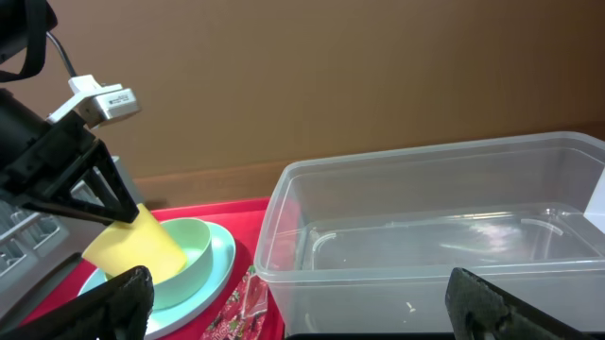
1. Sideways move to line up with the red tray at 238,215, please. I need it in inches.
That's 3.8 in left.
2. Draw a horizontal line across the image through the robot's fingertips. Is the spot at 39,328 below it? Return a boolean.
True.
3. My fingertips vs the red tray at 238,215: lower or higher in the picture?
The fingertips are lower in the picture.
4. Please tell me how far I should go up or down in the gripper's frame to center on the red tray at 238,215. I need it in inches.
The TCP, moving up or down in the tool frame to center on the red tray at 238,215, needs to go 7.4 in down.
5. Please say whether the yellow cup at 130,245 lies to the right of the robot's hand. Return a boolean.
false
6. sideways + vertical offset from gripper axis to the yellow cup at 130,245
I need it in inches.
Move the gripper 6.5 in left and 4.7 in down.
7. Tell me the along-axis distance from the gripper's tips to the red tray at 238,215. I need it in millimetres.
About 324 mm, forward only.
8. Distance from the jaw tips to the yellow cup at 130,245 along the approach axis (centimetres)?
16.7 cm in the pointing direction.
